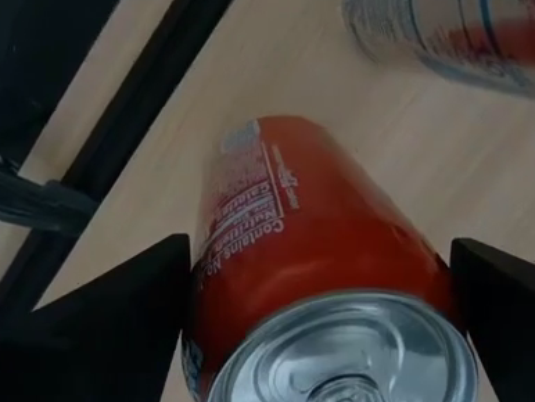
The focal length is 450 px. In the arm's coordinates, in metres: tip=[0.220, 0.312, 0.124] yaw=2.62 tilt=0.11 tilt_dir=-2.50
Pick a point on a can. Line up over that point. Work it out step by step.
Can: pixel (325, 345)
Going straight down, the gripper lands at: (334, 261)
Offset right in the image: about -0.006 m
Offset up in the image: about -0.002 m
Image right, in the arm's axes = (cos(yaw), sin(yaw)) = (cos(2.62), sin(2.62)) = (-0.867, 0.498)
Image up, in the arm's axes = (-sin(yaw), cos(yaw)) = (-0.498, -0.867)
Move = offset right * image right + offset up * image up = -0.006 * (-0.867, 0.498) + (-0.002) * (-0.498, -0.867) = (0.006, -0.001) m
Goal = tip + move = (0.220, 0.312) + (0.006, -0.001) = (0.226, 0.311) m
Length of the move = sqrt(0.006^2 + (-0.001)^2) = 0.006 m
Already lined up (within 0.02 m)? 0.006 < 0.02, so yes
